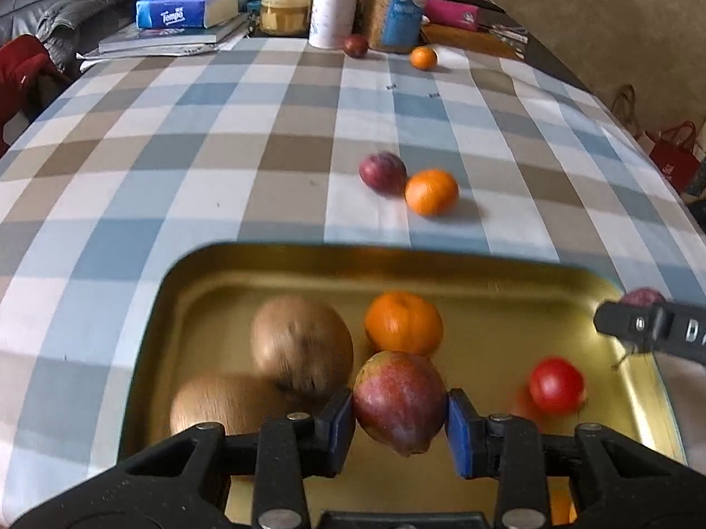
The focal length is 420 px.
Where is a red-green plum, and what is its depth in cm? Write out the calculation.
Location: (399, 401)
Edge pixels: (391, 449), (407, 355)
Apparent size = √((407 - 391)² + (449 - 355)²) = 95 px
Real size ≈ 3.3 cm
Distance from the camera = focal length · real size / apparent size = 420 · 3.3 / 95 = 14.6 cm
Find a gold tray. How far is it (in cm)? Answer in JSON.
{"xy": [645, 384], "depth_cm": 24.0}
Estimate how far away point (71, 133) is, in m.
0.323
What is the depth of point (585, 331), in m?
0.283
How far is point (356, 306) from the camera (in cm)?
25.4
